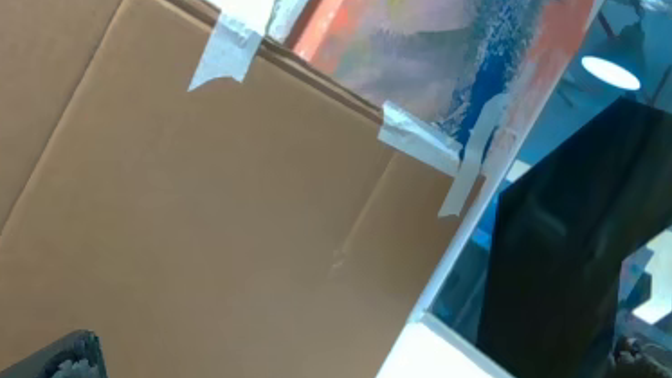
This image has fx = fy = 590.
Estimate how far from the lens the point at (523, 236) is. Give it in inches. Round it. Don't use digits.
Thirty-three inches
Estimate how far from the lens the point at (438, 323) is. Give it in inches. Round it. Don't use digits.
Thirty-five inches
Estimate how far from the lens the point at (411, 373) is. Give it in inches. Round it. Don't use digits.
Thirty-six inches
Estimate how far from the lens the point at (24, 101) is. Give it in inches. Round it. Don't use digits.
Seventeen inches
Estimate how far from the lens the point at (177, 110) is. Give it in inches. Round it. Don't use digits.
Twenty inches
